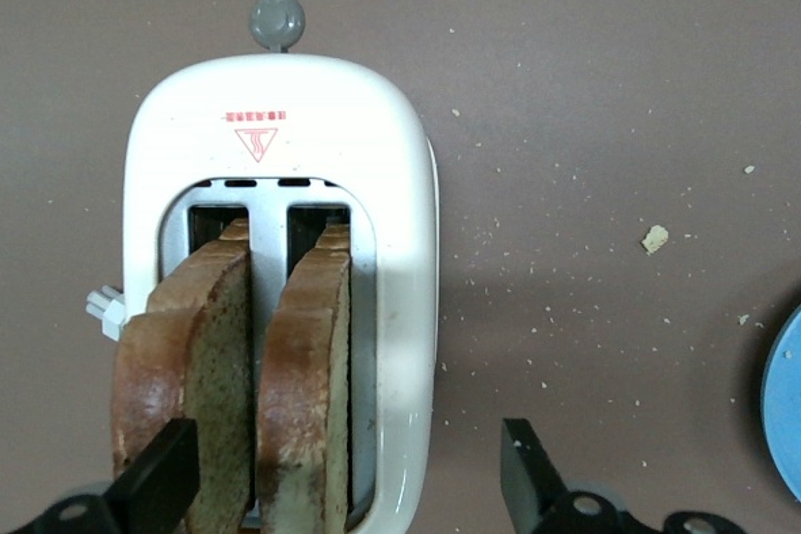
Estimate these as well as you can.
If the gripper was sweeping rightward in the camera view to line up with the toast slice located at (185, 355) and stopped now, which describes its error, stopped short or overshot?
Overshot.
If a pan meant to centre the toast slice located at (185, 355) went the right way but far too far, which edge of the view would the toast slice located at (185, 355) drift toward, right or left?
Right.
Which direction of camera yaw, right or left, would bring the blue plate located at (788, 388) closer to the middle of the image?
Right.
